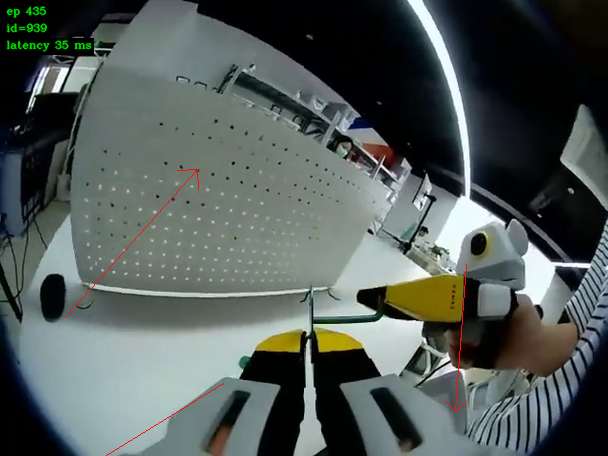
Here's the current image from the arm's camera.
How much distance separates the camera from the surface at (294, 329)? ~0.43 m
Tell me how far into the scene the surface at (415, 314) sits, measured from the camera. ~0.09 m
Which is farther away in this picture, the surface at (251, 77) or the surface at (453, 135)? the surface at (453, 135)
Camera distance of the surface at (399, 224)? ~4.80 m
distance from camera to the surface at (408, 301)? ~0.09 m
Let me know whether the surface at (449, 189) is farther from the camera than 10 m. no
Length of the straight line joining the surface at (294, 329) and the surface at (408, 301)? ~0.39 m
